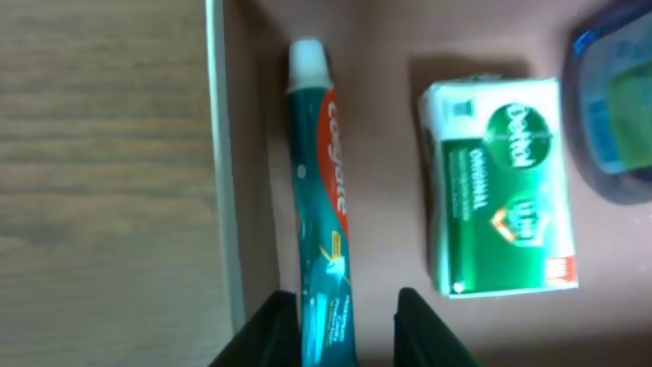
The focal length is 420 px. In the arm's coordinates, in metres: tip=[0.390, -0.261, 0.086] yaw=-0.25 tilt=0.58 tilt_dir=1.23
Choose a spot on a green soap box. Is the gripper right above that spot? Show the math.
Green soap box: at (504, 182)
Spot straight below the gripper: (323, 271)
Error right in the image: about 0.069 m
Error up in the image: about 0.035 m
Image right, in the arm's axes = (cos(yaw), sin(yaw)) = (cos(-0.25), sin(-0.25)) = (0.969, -0.247)
Image up, in the arm's axes = (-sin(yaw), cos(yaw)) = (0.247, 0.969)
Move = error right * image right + error up * image up = 0.069 * (0.969, -0.247) + 0.035 * (0.247, 0.969) = (0.076, 0.017) m
Target = tip + move = (0.390, -0.261) + (0.076, 0.017) = (0.466, -0.244) m
Distance to move = sqrt(0.076^2 + 0.017^2) = 0.078 m
Lined up (within 0.02 m)? 0.078 >= 0.02, so no
